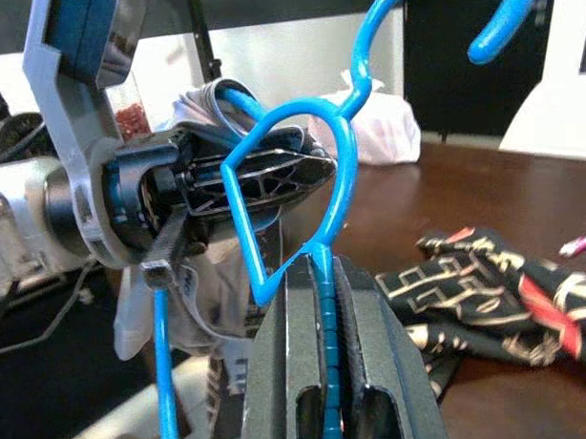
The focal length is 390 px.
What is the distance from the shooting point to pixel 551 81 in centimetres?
107.0

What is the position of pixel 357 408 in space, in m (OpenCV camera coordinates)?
(0.012, 0.034, 0.069)

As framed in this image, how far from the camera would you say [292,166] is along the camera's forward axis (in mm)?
161

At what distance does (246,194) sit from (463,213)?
0.47 m

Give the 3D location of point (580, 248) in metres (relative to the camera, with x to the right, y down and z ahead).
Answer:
(0.331, 0.033, 0.441)

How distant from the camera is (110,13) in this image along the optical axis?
0.15 m

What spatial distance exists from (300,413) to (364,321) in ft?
0.07

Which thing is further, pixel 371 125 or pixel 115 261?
pixel 371 125

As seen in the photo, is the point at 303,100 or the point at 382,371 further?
the point at 303,100

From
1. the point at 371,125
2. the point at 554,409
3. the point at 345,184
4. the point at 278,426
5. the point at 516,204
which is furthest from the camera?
the point at 371,125

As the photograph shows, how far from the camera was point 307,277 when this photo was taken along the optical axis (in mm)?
90

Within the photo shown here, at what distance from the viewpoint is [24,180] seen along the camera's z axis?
6.79 inches

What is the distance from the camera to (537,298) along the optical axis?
0.32 meters

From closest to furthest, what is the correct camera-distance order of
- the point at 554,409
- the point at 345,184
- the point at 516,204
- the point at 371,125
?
the point at 345,184 < the point at 554,409 < the point at 516,204 < the point at 371,125

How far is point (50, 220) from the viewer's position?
0.18 metres

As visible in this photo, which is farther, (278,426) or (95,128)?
(95,128)

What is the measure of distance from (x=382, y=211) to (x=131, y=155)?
488 mm

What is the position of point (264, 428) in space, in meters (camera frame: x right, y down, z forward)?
(-0.005, 0.033, 0.062)

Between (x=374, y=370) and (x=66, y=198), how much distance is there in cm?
16.1

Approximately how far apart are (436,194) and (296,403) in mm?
619

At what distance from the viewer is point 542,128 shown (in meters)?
1.06

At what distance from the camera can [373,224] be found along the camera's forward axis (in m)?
0.56
